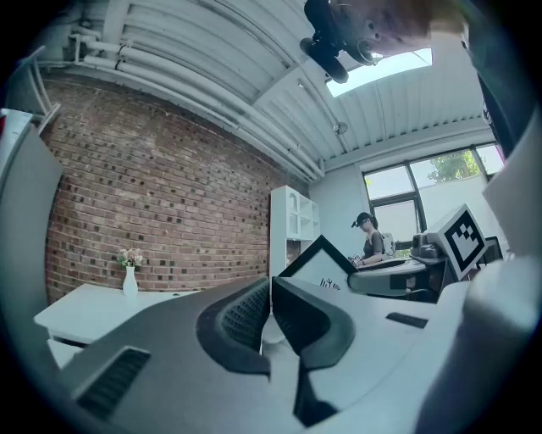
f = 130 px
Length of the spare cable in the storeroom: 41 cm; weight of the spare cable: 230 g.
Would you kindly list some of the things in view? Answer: Gripper, vase of flowers, shelf, person, windows
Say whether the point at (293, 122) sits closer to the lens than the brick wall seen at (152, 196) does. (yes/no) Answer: no
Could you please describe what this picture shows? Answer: A wide-angle view past a dark gripper shows a bright room with a brick wall, a vase of flowers on a white surface, a white shelf unit, and a person wearing a cap near the windows.
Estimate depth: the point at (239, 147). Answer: 1.59 m
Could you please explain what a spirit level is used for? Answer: A spirit level is used to check whether a surface is perfectly horizontal or vertical.
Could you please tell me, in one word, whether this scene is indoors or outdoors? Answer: Indoors
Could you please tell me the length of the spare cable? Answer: 41 cm
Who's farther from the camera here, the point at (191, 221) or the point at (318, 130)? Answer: the point at (318, 130)
